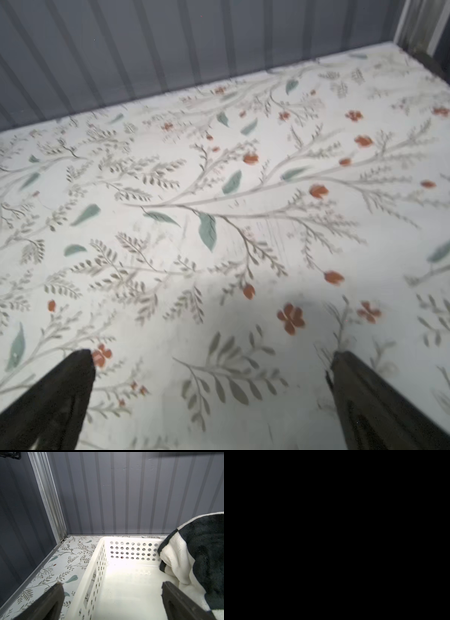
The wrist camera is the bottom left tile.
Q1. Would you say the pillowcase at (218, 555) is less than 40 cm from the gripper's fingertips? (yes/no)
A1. yes

